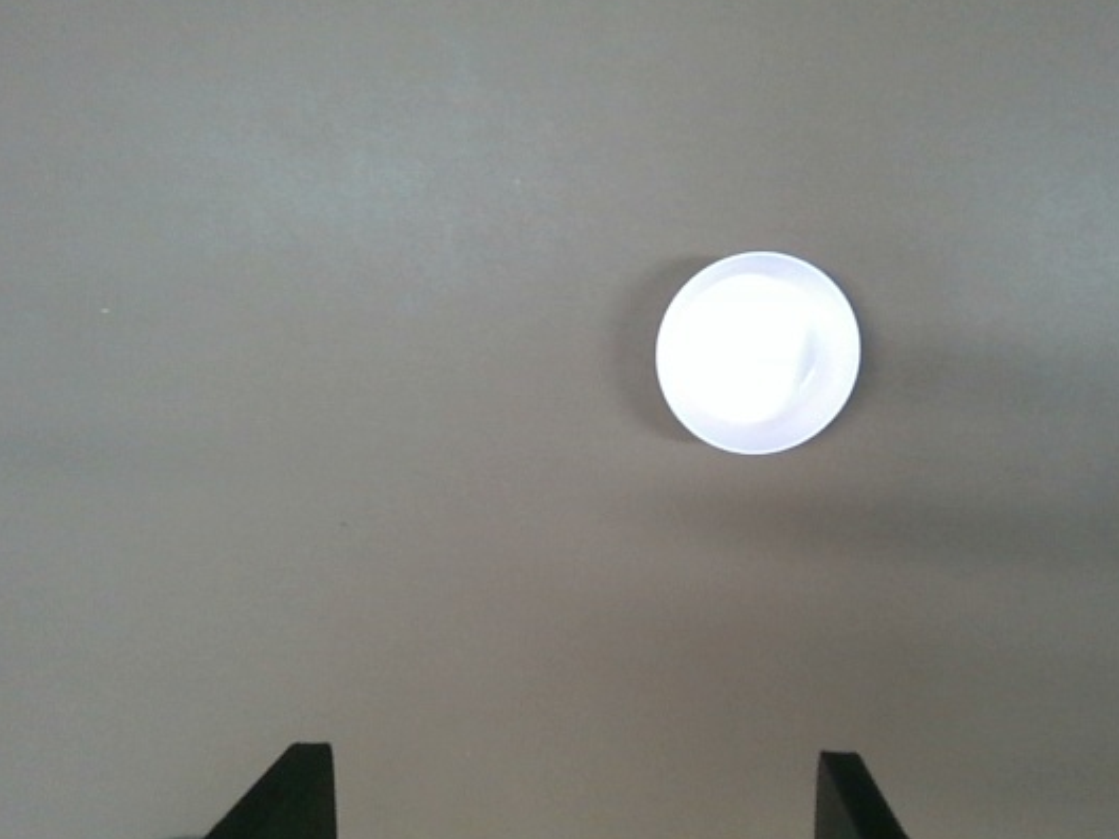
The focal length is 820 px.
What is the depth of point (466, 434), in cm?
54.3
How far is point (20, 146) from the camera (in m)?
0.510
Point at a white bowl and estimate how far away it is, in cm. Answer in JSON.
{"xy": [760, 341], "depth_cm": 51.9}
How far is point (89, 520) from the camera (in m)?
0.569
